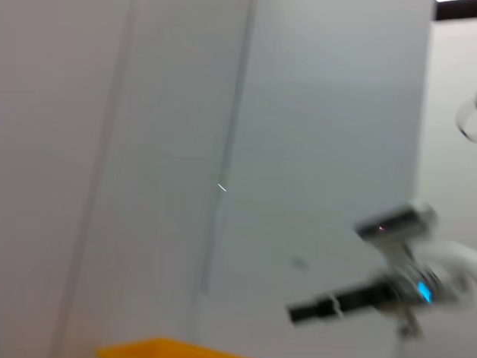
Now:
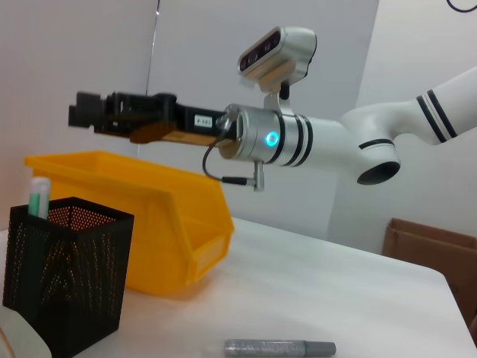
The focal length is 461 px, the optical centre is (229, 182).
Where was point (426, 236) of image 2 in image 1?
out of view
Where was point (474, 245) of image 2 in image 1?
out of view
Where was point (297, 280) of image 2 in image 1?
out of view
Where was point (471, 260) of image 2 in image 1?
out of view
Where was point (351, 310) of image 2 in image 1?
out of view
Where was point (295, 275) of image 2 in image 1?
out of view
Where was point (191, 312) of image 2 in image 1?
out of view
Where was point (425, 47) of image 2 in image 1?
out of view
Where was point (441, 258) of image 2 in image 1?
out of view
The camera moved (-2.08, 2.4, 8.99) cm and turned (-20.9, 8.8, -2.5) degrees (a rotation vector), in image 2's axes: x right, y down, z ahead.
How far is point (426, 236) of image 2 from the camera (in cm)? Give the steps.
In image 1: out of view, so can't triangulate
Depth by eye ≈ 261.7 cm
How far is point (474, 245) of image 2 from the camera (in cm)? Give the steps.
In image 1: out of view, so can't triangulate
Depth by eye ≈ 256.7 cm
